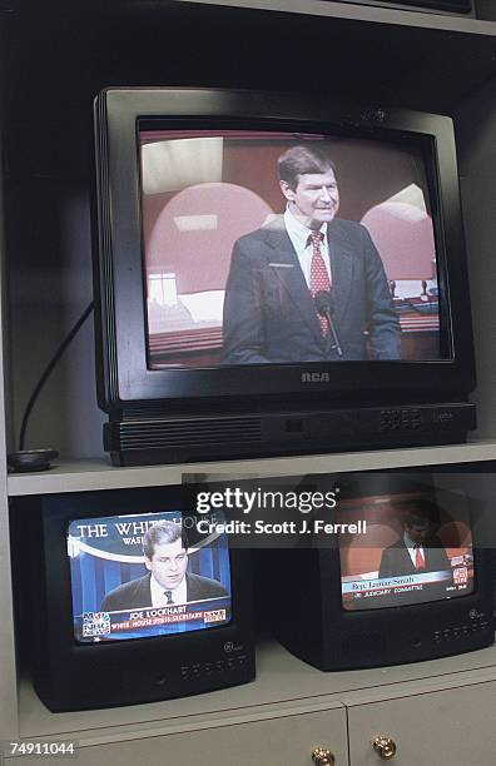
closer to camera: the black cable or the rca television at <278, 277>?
The rca television.

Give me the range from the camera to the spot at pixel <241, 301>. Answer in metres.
1.51 metres.

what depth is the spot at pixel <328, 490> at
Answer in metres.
1.60 metres.

